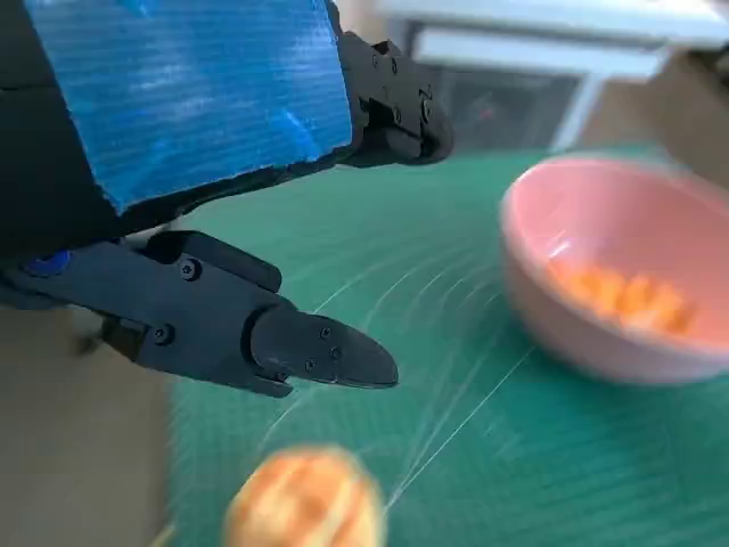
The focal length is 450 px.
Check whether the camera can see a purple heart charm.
no
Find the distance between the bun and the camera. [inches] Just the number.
8.8
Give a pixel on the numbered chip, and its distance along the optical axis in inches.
numbered chip not visible
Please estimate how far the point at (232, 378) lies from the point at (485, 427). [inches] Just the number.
9.9
